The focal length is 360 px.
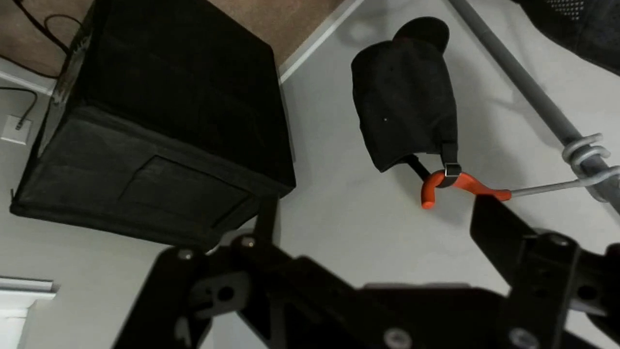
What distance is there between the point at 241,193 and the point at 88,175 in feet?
1.363

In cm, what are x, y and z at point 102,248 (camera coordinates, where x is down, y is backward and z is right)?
(25.6, -124.0, -73.1)

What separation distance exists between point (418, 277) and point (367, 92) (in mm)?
536

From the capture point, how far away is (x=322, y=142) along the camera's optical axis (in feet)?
4.012

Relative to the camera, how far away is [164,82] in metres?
0.922

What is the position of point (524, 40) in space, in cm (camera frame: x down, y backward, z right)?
(-30.8, -81.1, 48.4)

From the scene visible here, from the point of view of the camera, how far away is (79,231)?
1222mm

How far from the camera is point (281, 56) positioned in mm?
1523

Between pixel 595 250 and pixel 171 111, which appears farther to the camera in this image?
pixel 171 111

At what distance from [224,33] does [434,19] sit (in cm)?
92.6

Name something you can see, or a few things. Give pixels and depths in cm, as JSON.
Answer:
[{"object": "orange-red hook", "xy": [465, 182], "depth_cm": 43.0}, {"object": "dark cap", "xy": [404, 96], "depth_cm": 43.4}]

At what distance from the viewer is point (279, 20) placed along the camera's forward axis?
1402 mm

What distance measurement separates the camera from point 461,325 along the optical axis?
8.3 cm

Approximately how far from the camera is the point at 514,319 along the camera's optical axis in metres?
0.073

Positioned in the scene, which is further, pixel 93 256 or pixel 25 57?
pixel 25 57

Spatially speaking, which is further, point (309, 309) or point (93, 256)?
point (93, 256)

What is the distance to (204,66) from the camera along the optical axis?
42.48 inches

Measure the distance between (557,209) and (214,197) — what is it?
89.1cm
